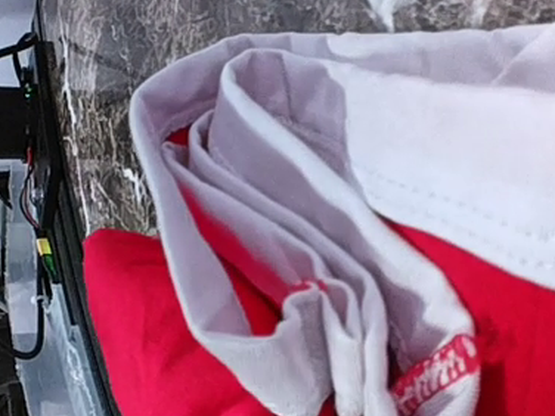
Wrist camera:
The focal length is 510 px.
1. Compare point (89, 251) with point (397, 154): which one is closer to the camera?
point (397, 154)
2. Give me the direct distance from point (332, 222) to point (171, 227). Measure in inches. Digits only.
1.1
3. Could you estimate how far point (332, 222) is from the camera? Measure in inches. Digits only.
3.0
4. Point (171, 227) is how far from the camera? Measure in inches. Digits only.
3.4
5. If you measured from the camera, would point (129, 297) or point (465, 226) be closer?
point (465, 226)
6. If you stretched a string from point (465, 226) straight to point (397, 154), how long would it be? Measure in inches. Digits only.
0.6
7. Please give distance of point (219, 269) from point (129, 297). Measure in inches. Digits only.
1.3
8. Please tell me the depth of point (219, 269) as seen from the camera. Measure in inches. Digits only.
3.3
